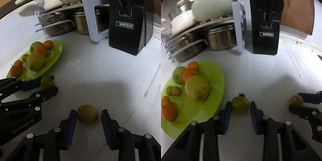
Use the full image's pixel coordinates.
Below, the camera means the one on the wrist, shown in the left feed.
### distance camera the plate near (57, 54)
8.9 inches

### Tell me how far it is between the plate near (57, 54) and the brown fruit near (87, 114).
6.9 inches

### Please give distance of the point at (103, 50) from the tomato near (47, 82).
6.1 inches

